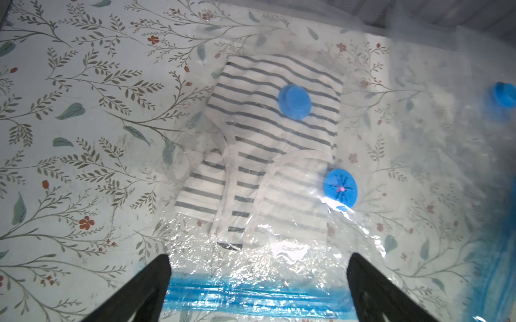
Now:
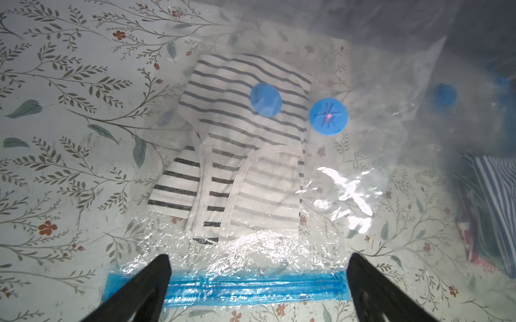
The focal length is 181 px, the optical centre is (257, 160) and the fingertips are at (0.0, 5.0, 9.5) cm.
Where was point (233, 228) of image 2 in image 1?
[257, 235]
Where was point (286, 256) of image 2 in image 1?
[312, 269]
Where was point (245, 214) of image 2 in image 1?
[270, 222]
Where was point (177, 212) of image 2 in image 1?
[203, 215]
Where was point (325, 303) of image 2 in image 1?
out of view
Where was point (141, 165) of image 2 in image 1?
[170, 167]
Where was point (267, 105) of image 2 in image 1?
[295, 107]
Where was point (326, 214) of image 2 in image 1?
[356, 227]
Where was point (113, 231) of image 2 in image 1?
[142, 229]
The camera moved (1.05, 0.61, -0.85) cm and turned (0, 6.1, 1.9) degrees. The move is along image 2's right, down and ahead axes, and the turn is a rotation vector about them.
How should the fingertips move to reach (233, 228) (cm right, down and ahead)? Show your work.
Same point in image 1: (257, 235)
Lens distortion: small
With the camera's turn undone = (257, 235) rotated by (0, -6.1, -1.9) degrees = (240, 236)
Shift in y = 236 - 228 = 8 px, too small to triangulate
Depth ≈ 23.9 cm
Right of the camera ≈ -3.3 cm
Down from the camera ≈ 8.4 cm
Offset = (right, down, depth) - fingertips = (-3.3, 8.4, 23.9) - (0.0, 5.0, 9.5) = (-3.3, 3.4, 14.4) cm
Would closing now pinch that exact spot? no
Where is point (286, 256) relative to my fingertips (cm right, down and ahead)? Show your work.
Same point in image 1: (312, 269)
Lens distortion: small
With the camera's turn undone = (312, 269) rotated by (0, -6.1, -1.9) degrees = (295, 265)
Shift in x = 295 - 286 = 9 px, too small to triangulate
Depth ≈ 24.9 cm
Right of the camera ≈ 3.9 cm
Down from the camera ≈ 12.4 cm
Offset = (right, down, depth) - fingertips = (3.9, 12.4, 24.9) - (0.0, 5.0, 9.5) = (3.9, 7.4, 15.4) cm
Would closing now pinch that exact spot? no
